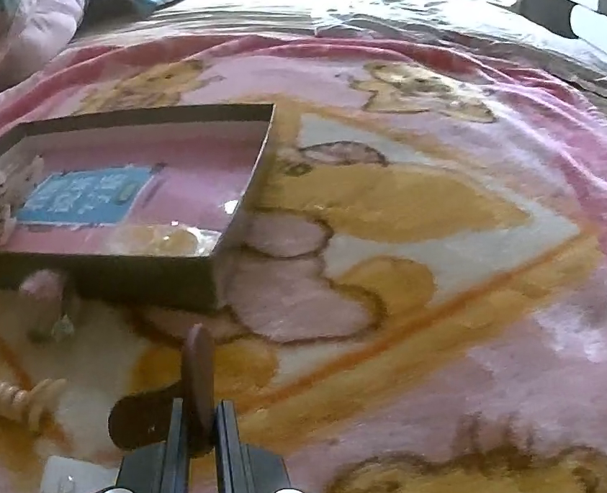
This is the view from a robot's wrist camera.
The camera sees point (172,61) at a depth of 0.68 m.
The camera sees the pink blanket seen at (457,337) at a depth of 0.24 m.
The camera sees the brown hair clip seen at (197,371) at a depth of 0.11 m.
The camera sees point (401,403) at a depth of 0.20 m.
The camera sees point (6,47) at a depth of 0.56 m.
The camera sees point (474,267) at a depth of 0.28 m.
